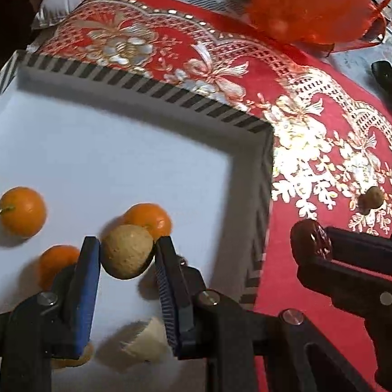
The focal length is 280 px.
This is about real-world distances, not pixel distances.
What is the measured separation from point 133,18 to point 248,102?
0.164m

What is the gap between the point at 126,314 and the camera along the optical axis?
0.167 m

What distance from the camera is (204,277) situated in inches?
7.54

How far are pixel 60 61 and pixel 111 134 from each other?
7.4cm

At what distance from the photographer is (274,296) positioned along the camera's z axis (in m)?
0.206

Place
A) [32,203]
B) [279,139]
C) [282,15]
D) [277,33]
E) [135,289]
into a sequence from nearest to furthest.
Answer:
[32,203] → [135,289] → [279,139] → [282,15] → [277,33]

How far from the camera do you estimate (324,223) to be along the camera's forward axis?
24.5cm

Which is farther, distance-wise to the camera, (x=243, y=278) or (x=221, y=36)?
(x=221, y=36)

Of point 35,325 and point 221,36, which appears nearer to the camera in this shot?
point 35,325

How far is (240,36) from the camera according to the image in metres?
0.305

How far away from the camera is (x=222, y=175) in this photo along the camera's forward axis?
0.734ft

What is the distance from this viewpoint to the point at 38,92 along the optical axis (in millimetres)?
197

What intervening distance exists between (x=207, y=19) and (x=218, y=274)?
11.68 inches

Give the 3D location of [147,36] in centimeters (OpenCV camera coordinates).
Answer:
(-4.5, -17.2, 26.2)

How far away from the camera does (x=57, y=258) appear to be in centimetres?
13.8

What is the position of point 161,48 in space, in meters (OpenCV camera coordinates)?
(-0.030, -0.153, 0.260)

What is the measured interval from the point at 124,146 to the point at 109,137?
14 mm
